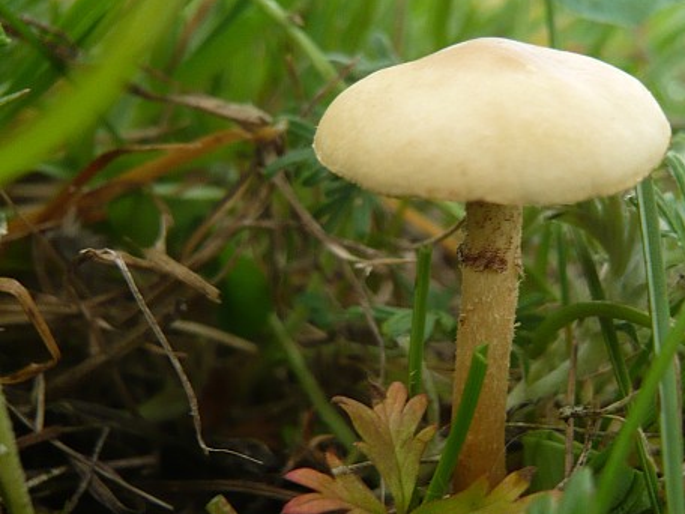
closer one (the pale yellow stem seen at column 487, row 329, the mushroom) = the mushroom
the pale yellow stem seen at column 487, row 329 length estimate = 0.032 m
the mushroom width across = 0.033 m
